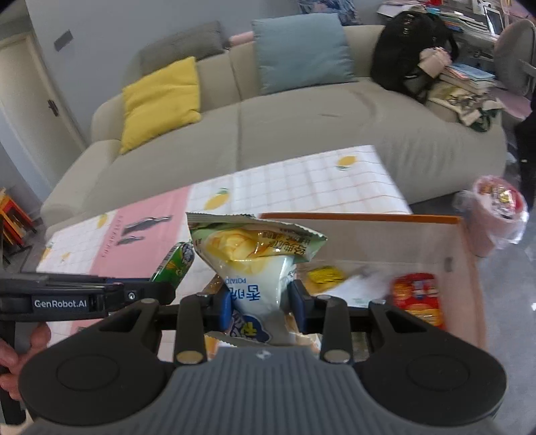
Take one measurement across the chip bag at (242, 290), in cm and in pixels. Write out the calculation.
Actual span ≈ 6.4 cm
Edges: (233, 336), (258, 219)
Apparent span = sqrt((258 - 233)^2 + (336 - 219)^2) = 120 px
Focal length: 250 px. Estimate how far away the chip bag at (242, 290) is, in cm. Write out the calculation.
Depth = focal length * actual span / apparent span = 250 * 6.4 / 120 = 13.3 cm
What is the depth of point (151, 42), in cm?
107.2
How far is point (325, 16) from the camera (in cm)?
87.0
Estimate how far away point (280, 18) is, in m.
0.908
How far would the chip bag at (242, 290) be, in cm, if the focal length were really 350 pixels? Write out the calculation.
Depth = focal length * actual span / apparent span = 350 * 6.4 / 120 = 18.7 cm
